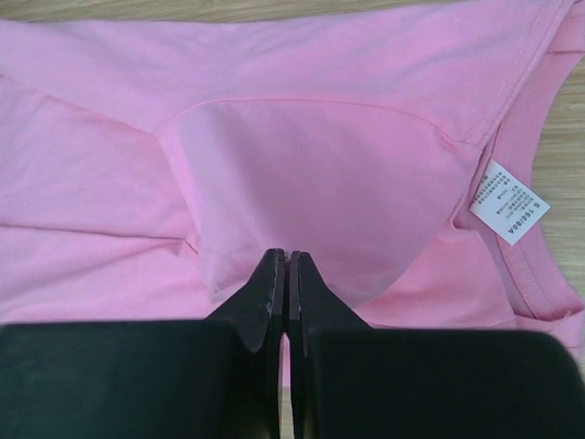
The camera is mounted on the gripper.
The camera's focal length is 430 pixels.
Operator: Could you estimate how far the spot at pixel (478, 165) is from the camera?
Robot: About 9.8 inches.
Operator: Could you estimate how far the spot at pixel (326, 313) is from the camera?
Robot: About 3.5 inches.
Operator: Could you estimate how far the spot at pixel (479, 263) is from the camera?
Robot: About 9.7 inches.
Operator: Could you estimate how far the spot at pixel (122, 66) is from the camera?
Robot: About 12.9 inches.
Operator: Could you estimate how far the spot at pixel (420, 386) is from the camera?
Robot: About 1.3 inches.
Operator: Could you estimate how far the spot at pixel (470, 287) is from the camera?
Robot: About 9.7 inches.
